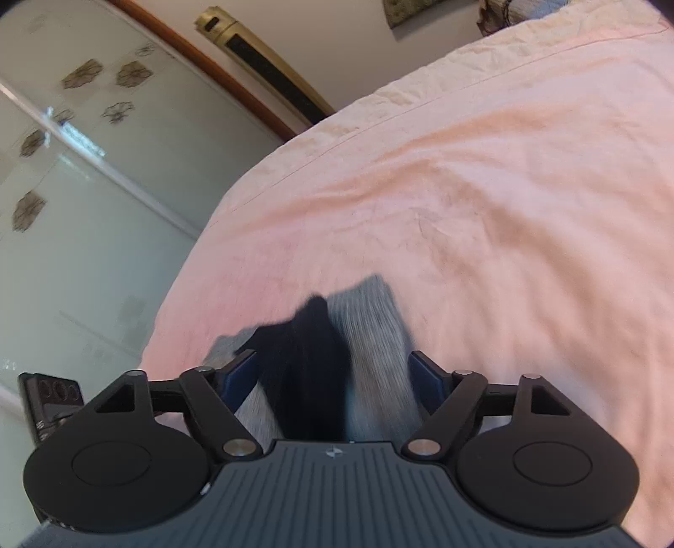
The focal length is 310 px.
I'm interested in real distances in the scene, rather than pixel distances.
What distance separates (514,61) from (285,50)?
3.861ft

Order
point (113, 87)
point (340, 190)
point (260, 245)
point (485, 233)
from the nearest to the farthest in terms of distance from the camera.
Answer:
point (485, 233), point (340, 190), point (260, 245), point (113, 87)

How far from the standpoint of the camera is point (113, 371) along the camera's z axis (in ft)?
2.298

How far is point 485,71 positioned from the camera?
293 mm

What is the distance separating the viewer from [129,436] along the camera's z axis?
0.054 metres

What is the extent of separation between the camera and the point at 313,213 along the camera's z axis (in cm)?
38.2

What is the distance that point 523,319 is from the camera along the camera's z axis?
149mm

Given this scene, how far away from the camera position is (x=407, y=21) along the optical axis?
34.02 inches

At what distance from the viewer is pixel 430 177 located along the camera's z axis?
26.2 centimetres

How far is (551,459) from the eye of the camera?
5.0 cm

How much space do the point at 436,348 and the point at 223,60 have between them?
1.590 m

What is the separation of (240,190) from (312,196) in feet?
1.258

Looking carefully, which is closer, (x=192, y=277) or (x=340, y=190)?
(x=340, y=190)

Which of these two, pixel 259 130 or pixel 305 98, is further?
pixel 259 130

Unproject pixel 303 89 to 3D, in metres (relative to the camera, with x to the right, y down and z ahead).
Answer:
(-0.136, -0.764, 1.060)

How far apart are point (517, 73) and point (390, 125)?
7.16 inches

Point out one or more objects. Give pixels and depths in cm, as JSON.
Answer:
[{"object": "pale wardrobe door", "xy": [84, 190], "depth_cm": 72.4}]

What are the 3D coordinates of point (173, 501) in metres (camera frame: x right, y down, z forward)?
(-0.031, 0.041, 0.043)
